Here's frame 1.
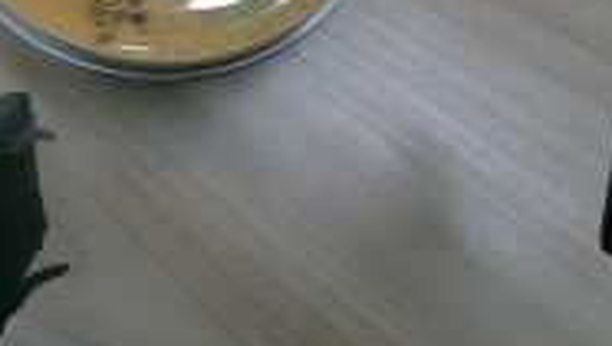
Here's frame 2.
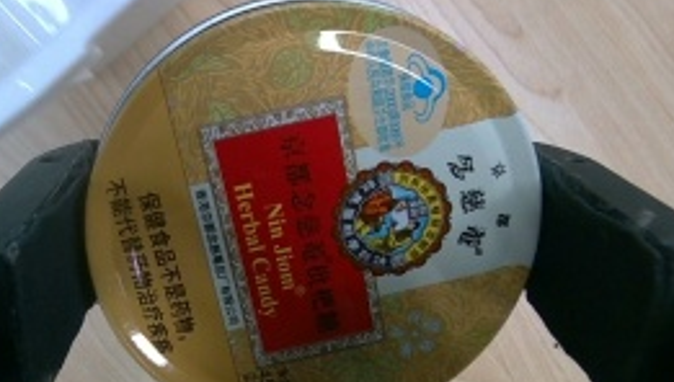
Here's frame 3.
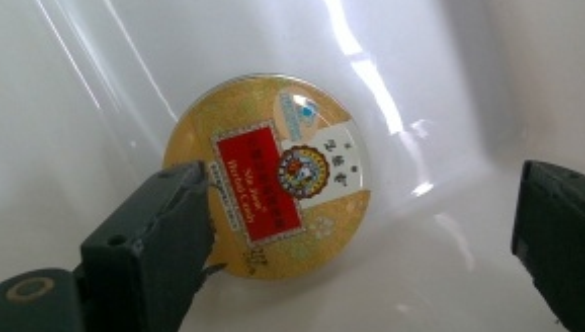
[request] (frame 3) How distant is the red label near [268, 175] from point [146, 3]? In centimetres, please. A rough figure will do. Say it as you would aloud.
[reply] Seven centimetres.
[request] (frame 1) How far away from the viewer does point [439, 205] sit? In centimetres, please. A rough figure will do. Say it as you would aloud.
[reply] Thirteen centimetres.
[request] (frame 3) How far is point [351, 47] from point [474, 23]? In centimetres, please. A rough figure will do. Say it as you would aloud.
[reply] Five centimetres.
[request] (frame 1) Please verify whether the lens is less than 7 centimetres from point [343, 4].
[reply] No.
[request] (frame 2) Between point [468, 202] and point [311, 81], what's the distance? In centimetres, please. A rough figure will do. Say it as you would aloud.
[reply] Three centimetres.
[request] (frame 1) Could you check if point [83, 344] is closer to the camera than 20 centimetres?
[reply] Yes.
